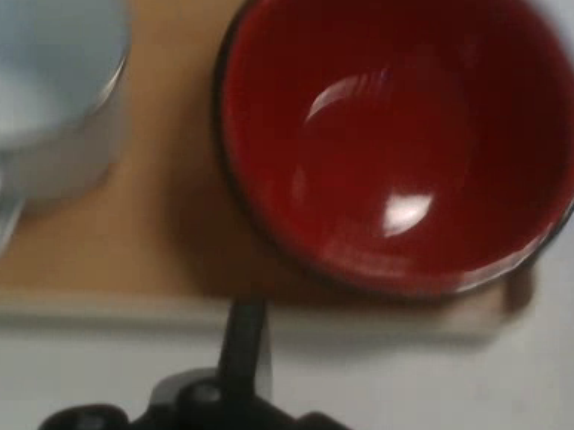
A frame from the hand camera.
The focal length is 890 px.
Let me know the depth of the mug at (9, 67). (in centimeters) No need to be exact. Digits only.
35

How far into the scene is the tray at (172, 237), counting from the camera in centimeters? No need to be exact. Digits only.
39

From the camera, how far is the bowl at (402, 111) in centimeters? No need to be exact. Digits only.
41

